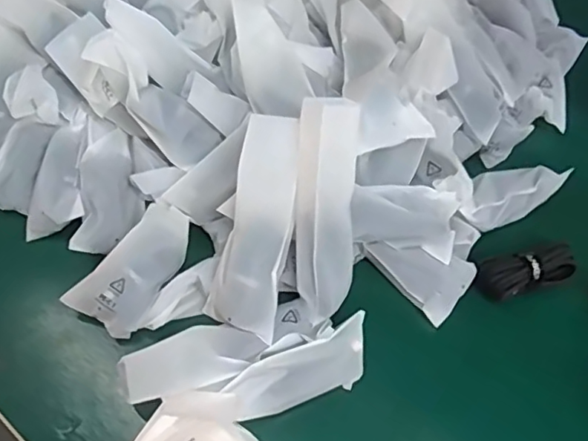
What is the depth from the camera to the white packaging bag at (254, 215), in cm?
40.7
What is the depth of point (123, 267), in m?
0.425
